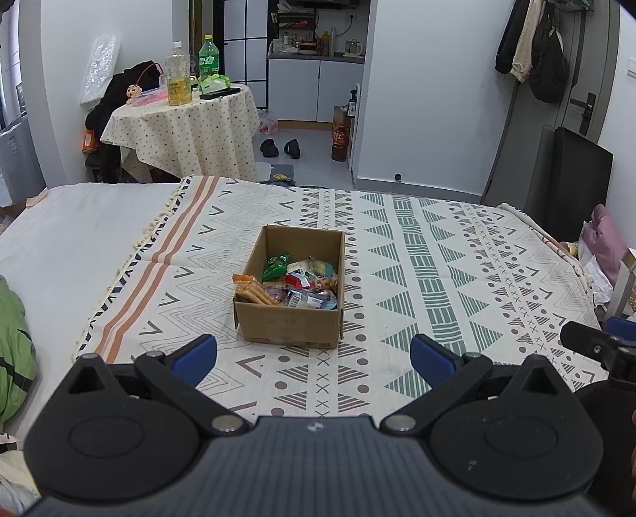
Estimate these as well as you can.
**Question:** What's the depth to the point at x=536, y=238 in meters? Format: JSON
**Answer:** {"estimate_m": 0.72}

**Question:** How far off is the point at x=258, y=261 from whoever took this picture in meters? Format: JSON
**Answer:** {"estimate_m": 0.53}

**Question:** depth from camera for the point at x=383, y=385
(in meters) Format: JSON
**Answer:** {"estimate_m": 0.42}

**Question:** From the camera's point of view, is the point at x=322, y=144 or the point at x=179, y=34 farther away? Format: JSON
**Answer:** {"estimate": "point at x=322, y=144"}

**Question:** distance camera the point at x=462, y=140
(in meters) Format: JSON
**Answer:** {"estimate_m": 1.58}

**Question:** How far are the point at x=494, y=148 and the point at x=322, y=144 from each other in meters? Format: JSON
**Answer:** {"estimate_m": 1.43}

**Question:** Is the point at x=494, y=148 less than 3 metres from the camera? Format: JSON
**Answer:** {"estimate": true}

